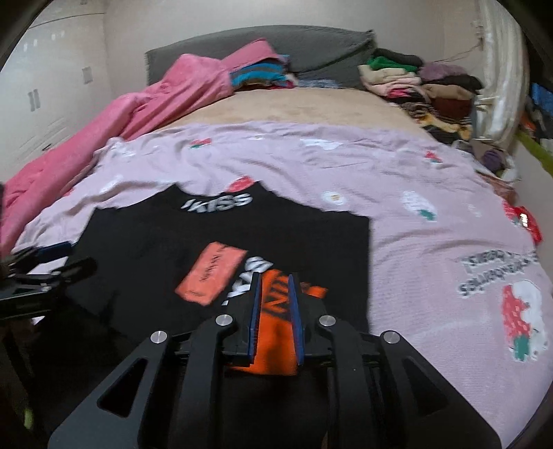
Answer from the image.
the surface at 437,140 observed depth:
42.7 in
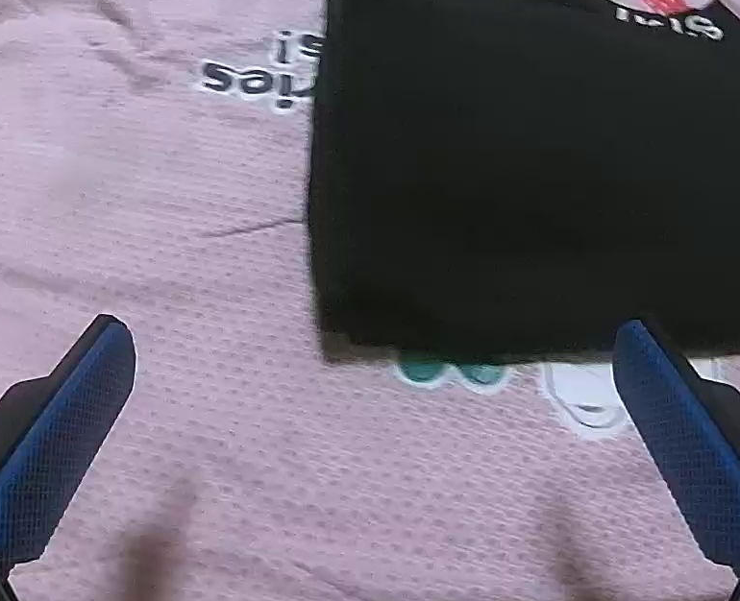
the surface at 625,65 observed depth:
10.9 in
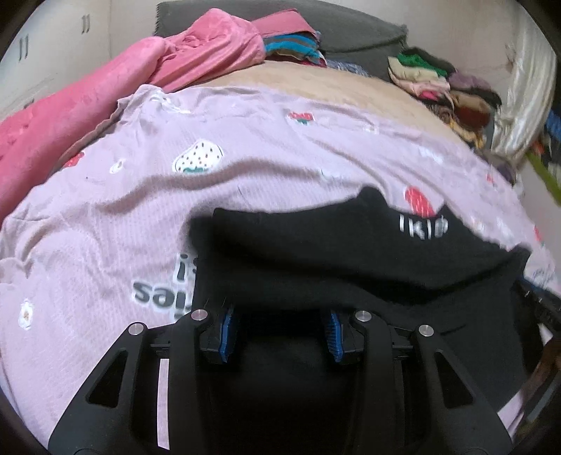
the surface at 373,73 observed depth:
53.3 in
